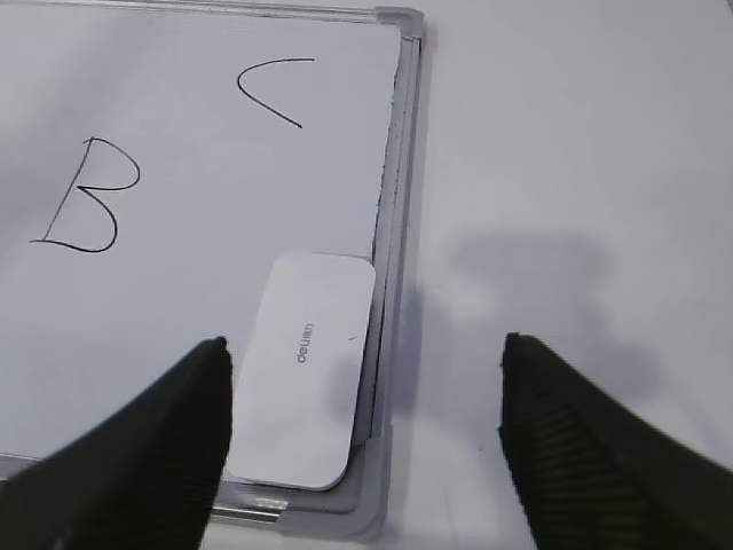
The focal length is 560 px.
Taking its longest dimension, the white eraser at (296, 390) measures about 13 centimeters.
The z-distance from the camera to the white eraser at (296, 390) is 28 centimeters.
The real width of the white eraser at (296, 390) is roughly 6 centimeters.
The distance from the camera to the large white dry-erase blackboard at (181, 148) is 43 centimeters.
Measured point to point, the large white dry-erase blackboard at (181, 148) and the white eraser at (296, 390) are 24 centimeters apart.
